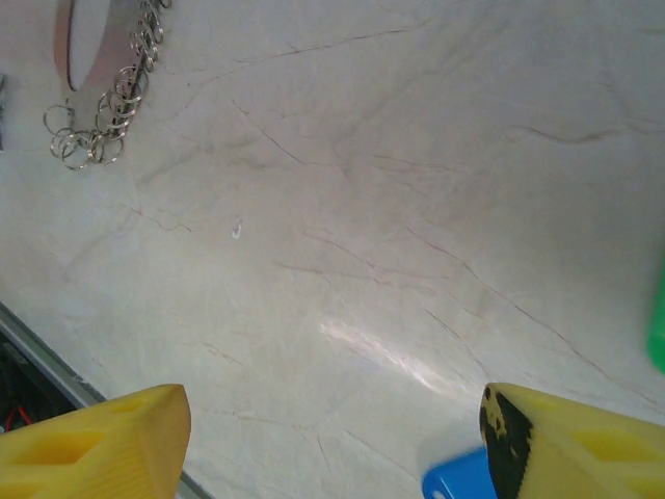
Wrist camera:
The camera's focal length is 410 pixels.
Prompt: In the camera image, which way should you not move to go from the blue key at x=457, y=483 toward the green key at x=657, y=333, right or left?
a: left b: right
Response: a

Prompt: If a detector's box slid from the blue key at x=457, y=483 onto the green key at x=657, y=333 by mistake, did it slide right or left?
a: right b: left
Response: a

Prompt: If the image were displayed upside down on a monitor, which of the green key at x=657, y=333 or the blue key at x=457, y=483 would a viewer see further up the screen?
a: the blue key b: the green key
Response: a

Prompt: Treating the image as a 2D array with row 0 at the bottom, is the green key at x=657, y=333 in a higher-numbered row than the blue key at x=457, y=483?
a: yes b: no
Response: a

